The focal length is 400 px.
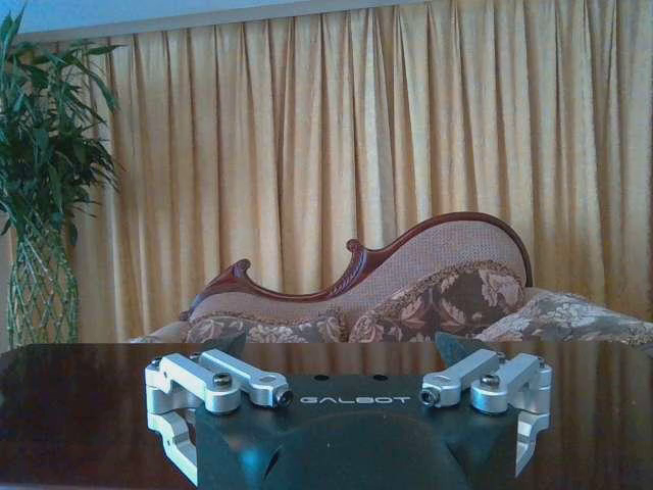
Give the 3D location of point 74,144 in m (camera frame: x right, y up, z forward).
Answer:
(-1.227, 0.512, 1.965)

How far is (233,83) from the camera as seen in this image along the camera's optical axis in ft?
8.296

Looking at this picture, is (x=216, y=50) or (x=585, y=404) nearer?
(x=585, y=404)

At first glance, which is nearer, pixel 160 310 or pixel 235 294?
pixel 235 294

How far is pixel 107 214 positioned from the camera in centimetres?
262.7

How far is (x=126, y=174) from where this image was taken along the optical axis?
8.600 ft

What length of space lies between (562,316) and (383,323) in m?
0.643

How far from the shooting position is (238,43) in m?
2.511

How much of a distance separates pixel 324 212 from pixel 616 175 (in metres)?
1.728

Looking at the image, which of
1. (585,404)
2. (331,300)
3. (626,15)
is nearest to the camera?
(585,404)

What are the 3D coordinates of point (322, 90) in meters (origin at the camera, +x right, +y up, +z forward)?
(0.006, 0.973, 2.466)

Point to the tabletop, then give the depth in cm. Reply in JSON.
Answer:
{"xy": [82, 407], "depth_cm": 53.3}

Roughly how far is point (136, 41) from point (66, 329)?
1.852 meters

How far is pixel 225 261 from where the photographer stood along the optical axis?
2576 mm

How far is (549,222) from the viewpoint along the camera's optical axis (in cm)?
235.4

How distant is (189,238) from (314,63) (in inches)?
53.66

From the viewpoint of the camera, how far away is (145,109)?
259.0 centimetres

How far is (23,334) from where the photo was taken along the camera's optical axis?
1991 mm
